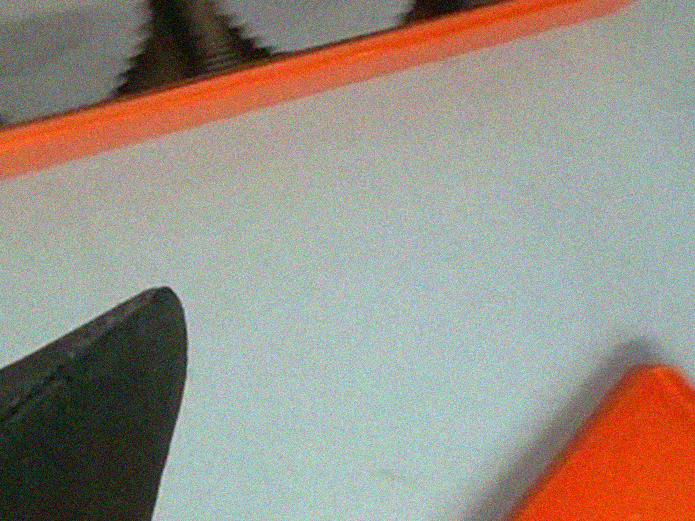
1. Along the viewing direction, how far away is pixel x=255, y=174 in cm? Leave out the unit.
37.0
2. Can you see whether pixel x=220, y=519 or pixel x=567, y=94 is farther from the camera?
pixel x=567, y=94
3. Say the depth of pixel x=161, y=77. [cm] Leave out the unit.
34.7
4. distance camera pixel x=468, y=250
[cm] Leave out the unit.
39.2
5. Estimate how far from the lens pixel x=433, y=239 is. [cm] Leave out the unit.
38.8
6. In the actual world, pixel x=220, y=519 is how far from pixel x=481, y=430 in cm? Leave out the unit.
10.8
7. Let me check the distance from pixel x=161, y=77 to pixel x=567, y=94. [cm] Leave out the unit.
18.0
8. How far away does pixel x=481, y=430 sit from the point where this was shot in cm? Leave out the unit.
38.6
